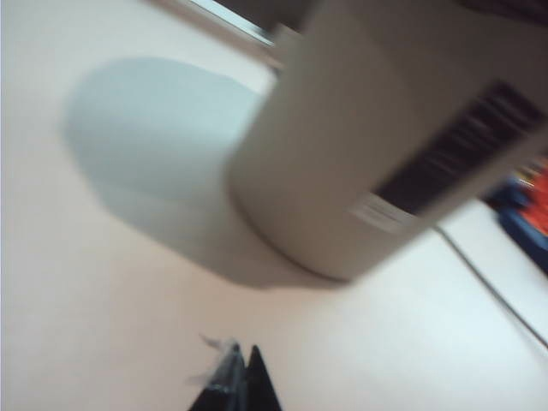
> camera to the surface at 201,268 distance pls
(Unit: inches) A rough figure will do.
11in
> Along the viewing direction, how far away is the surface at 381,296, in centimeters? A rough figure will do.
37cm
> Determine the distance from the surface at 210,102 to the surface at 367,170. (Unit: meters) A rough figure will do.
0.25m
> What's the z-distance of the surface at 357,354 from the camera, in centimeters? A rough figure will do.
30cm
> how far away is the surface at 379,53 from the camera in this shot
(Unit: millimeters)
224mm
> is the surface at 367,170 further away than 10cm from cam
Yes
